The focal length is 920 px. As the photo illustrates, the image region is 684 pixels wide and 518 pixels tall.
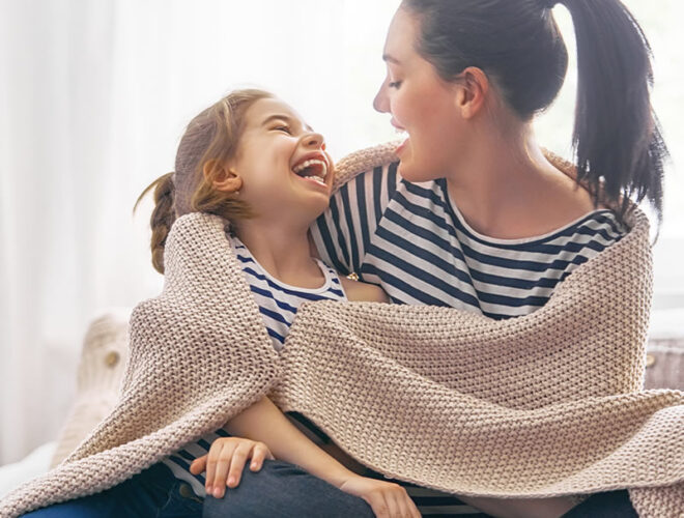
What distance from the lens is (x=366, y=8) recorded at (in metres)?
2.24

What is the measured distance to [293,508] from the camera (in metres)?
1.12

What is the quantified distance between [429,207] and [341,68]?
31.2 inches

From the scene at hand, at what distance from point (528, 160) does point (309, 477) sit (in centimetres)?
58

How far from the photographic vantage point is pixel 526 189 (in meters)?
1.39

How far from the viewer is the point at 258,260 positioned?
1.42 metres

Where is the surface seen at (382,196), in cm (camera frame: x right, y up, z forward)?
(7, 10, 147)

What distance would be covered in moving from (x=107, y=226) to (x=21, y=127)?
0.31 metres

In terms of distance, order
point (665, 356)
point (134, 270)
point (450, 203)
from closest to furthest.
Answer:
point (450, 203) < point (665, 356) < point (134, 270)

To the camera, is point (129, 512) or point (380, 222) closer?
point (129, 512)

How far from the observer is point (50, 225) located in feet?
7.40

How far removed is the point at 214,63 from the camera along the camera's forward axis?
219cm

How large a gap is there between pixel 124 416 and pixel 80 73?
1.20 m

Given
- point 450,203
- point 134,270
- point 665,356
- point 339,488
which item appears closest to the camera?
point 339,488

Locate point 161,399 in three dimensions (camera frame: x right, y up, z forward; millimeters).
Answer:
(-248, -192, 1267)

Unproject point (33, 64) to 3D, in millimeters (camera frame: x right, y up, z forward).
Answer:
(-738, 465, 2215)

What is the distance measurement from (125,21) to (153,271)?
0.62 metres

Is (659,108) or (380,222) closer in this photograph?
(380,222)

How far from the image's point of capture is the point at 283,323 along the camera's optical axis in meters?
1.35

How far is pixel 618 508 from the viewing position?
1.14m

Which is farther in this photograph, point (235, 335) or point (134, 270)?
point (134, 270)

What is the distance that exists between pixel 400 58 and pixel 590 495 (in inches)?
26.2

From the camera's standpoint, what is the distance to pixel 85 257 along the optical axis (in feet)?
7.41
